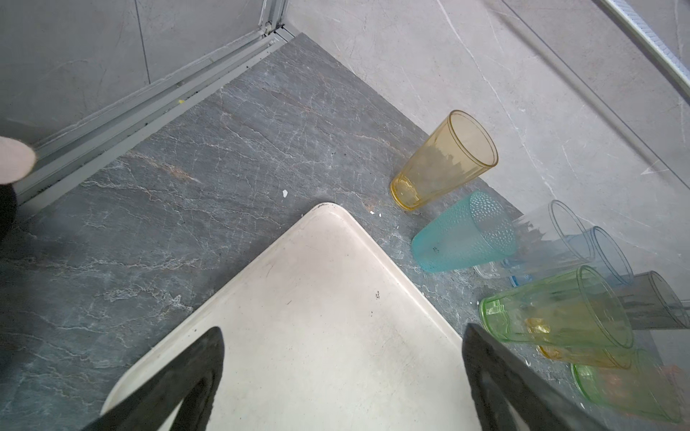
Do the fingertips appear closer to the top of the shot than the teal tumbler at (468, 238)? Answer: No.
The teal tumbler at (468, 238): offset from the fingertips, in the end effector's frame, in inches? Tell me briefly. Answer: Move 5.6 inches right, 2.6 inches down and 6.6 inches forward.
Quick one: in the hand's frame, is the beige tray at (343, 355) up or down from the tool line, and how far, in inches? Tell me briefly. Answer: Go 6.1 inches down.
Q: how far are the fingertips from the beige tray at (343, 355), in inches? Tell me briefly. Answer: I estimate 7.2 inches.
